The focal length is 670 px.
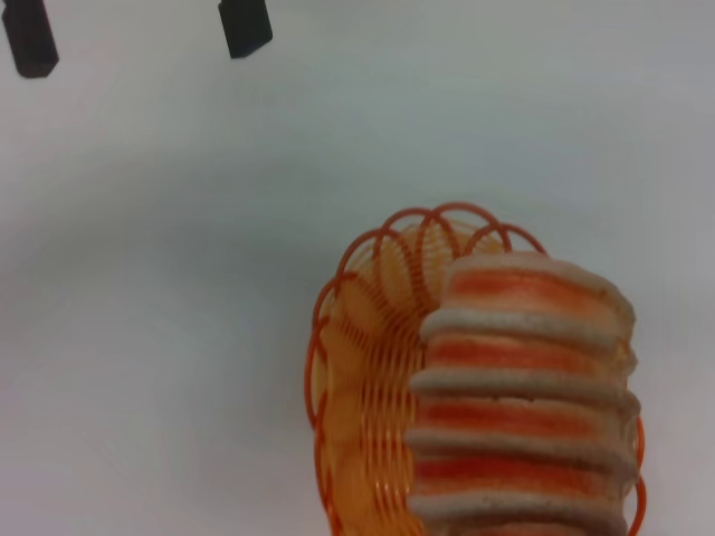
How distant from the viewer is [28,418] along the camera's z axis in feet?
0.931

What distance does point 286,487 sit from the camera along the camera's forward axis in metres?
0.285

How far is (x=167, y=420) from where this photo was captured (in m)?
0.292

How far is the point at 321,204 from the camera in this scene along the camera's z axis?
1.174ft

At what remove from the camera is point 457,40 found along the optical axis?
1.423 feet

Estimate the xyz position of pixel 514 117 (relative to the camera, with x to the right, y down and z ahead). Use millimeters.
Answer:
(90, -92, 409)

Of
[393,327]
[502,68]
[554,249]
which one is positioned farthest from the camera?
[502,68]

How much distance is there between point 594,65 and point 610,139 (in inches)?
2.40

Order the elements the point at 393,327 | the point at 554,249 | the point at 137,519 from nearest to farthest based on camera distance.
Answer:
the point at 137,519 < the point at 393,327 < the point at 554,249

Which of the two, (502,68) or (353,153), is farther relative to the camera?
(502,68)

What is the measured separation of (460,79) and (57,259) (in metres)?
0.252

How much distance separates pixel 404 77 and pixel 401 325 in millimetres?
171

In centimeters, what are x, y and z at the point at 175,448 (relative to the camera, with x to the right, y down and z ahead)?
(-8.0, 7.5, 28.7)

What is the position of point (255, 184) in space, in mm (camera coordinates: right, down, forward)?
(-58, -45, 358)

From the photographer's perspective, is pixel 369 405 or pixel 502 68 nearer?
pixel 369 405

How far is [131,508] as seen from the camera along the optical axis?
0.273 meters

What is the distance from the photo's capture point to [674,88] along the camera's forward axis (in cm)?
44.1

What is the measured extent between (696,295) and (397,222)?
16.7 centimetres

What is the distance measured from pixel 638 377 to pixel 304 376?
16.8 centimetres

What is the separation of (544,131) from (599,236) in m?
0.076

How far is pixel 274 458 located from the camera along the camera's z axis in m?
0.290

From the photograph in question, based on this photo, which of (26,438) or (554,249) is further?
(554,249)

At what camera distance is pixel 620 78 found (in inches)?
17.27
